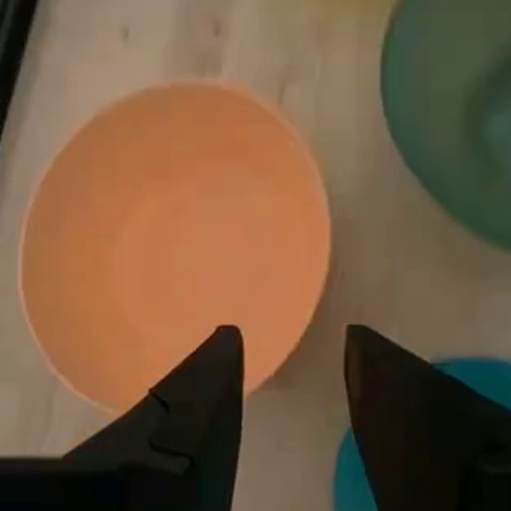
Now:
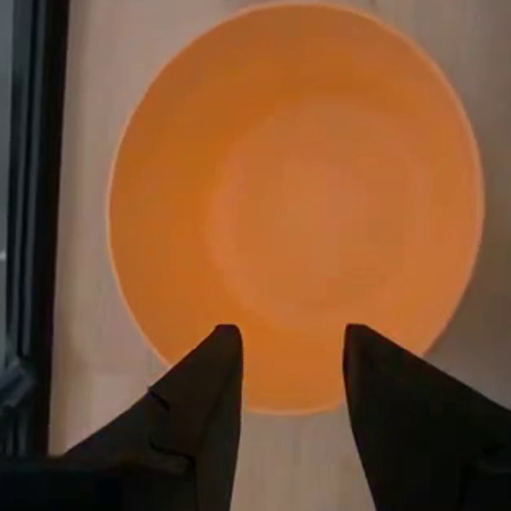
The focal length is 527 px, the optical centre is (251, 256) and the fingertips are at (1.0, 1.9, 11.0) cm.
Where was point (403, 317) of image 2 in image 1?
[255, 352]
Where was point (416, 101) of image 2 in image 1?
[296, 185]
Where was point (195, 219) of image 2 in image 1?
[104, 251]
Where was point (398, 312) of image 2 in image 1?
[254, 348]
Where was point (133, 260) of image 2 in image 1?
[40, 276]
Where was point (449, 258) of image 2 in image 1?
[298, 311]
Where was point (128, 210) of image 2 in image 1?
[44, 231]
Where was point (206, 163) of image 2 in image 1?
[122, 204]
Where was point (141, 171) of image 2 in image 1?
[61, 200]
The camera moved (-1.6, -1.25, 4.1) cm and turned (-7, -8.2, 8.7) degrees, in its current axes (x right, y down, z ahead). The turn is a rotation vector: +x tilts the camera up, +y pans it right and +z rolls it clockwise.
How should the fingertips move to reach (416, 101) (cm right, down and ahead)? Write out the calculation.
In image 1: (296, 185)
Lens distortion: small
Corrected for the turn = (296, 185) rotated by (7, 8.2, -8.7) degrees = (358, 104)
Parallax in x = 358 − 416 = -58 px
Pixels from centre = 358 − 251 = 107 px
Depth = (focal length × move right − pixels from centre × move ahead) ÷ parallax = (527 × (-1.6) − 107 × 4.1) ÷ (-58) = (-843.2 − 438.7) ÷ (-58) = -1281.9 ÷ (-58) = 22.1 cm
Right of the camera = (x − centre x) × depth ÷ focal length = (416 − 251) × 22.1 ÷ 527 = 6.9 cm
Down from the camera = (y − centre y) × depth ÷ focal length = (101 − 256) × 22.1 ÷ 527 = -6.5 cm
From the fingertips = (right, down, depth) − fingertips = (6.9, -6.5, 22.1) − (1.0, 1.9, 11.0) = (5.9, -8.4, 11.1) cm
Between the fingers? no
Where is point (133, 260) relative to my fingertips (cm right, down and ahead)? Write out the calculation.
In image 1: (40, 276)
Lens distortion: small
Corrected for the turn = (40, 276) rotated by (7, 8.2, -8.7) degrees = (124, 237)
Parallax in y = 237 − 260 = -23 px
Pixels from centre = 237 − 256 = -19 px
Depth = (focal length × move down − pixels from centre × move ahead) ÷ parallax = (527 × (-1.25) − (-19) × 4.1) ÷ (-23) = (-658.75 − (-77.9)) ÷ (-23) = -580.85 ÷ (-23) = 25.3 cm
Right of the camera = (x − centre x) × depth ÷ focal length = (133 − 251) × 25.3 ÷ 527 = -5.7 cm
Down from the camera = (y − centre y) × depth ÷ focal length = (260 − 256) × 25.3 ÷ 527 = 0.2 cm
From the fingertips = (right, down, depth) − fingertips = (-5.7, 0.2, 25.3) − (1.0, 1.9, 11.0) = (-6.7, -1.7, 14.3) cm
Between the fingers? no
